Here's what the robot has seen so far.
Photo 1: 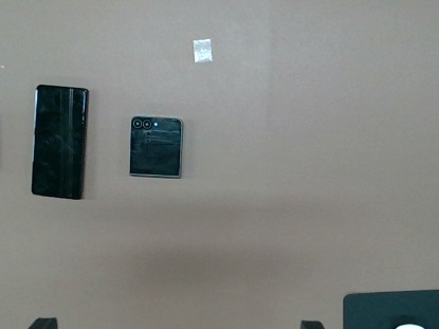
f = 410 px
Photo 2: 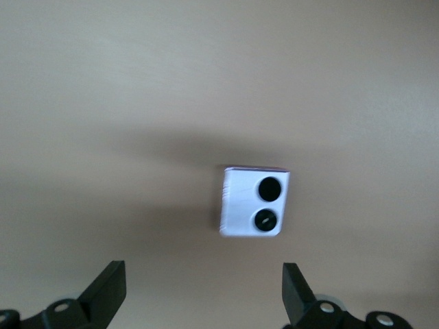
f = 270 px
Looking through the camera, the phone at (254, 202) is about 13.0 inches away.
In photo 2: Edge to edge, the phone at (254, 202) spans 3.1 inches.
